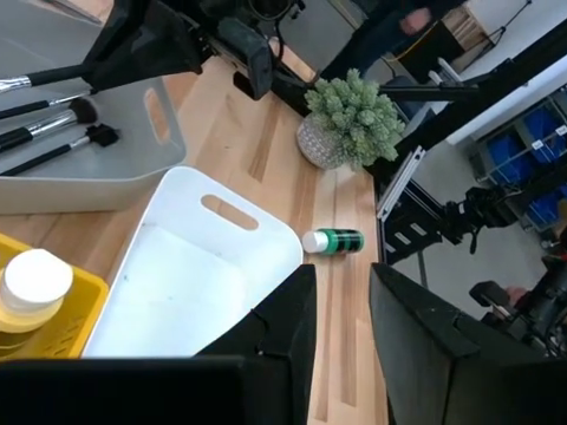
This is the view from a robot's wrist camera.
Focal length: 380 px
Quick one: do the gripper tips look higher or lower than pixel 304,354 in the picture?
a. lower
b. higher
b
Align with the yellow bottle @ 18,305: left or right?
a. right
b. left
b
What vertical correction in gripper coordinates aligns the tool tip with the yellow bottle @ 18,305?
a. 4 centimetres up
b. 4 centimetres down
b
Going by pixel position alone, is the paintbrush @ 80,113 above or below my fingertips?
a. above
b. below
a
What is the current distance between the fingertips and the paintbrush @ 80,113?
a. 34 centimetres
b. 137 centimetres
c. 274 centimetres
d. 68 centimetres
a
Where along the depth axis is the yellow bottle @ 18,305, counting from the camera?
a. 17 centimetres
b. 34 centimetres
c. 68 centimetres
a
